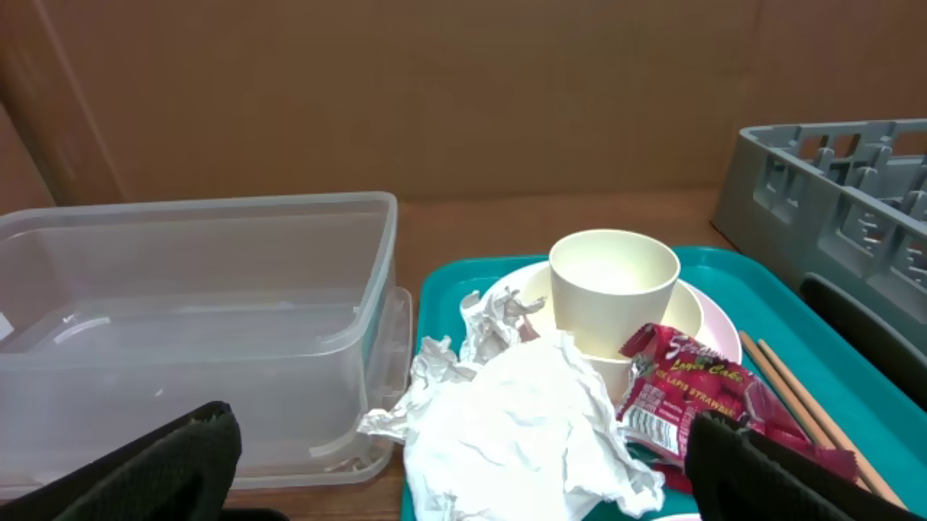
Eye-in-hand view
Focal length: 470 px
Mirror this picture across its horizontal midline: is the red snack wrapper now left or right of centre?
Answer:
right
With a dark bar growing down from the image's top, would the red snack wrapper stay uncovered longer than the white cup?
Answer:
yes
